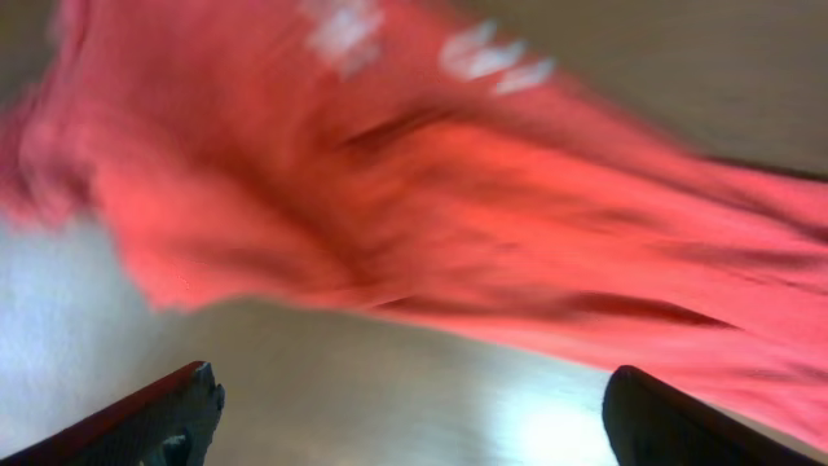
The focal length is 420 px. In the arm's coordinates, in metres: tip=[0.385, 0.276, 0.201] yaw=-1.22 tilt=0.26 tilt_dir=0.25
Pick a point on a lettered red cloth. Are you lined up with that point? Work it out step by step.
Lettered red cloth: at (326, 153)
Going straight down, the gripper lands at: (404, 233)
Error right in the picture ~ -0.052 m
Error up in the picture ~ 0.053 m
Picture right, in the arm's axes = (cos(yaw), sin(yaw)) = (cos(-1.22), sin(-1.22)) = (0.344, -0.939)
Picture up, in the arm's axes = (-sin(yaw), cos(yaw)) = (0.939, 0.344)
Move = error right * picture right + error up * picture up = -0.052 * (0.344, -0.939) + 0.053 * (0.939, 0.344) = (0.032, 0.067) m
Target = tip + move = (0.385, 0.276) + (0.032, 0.067) = (0.417, 0.343) m
Distance to move = sqrt(0.032**2 + 0.067**2) = 0.074 m
Lined up (within 0.02 m)? 0.074 >= 0.02, so no
